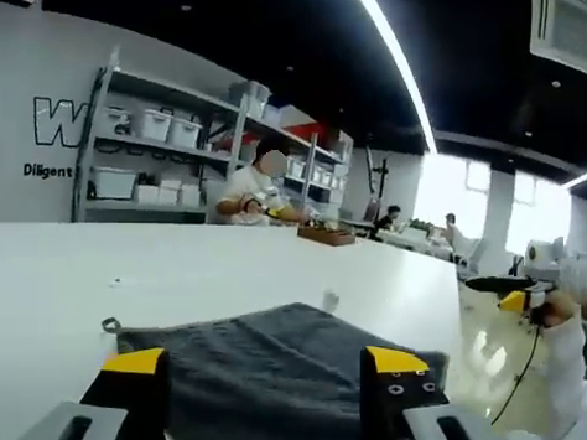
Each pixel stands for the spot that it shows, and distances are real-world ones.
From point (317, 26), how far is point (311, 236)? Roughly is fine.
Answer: Looks like 2.6 m.
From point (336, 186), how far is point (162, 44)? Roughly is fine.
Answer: Looks like 4.1 m.
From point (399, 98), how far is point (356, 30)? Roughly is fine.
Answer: Looks like 1.9 m.
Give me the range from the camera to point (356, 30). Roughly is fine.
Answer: The camera is 2.5 m from point (356, 30).
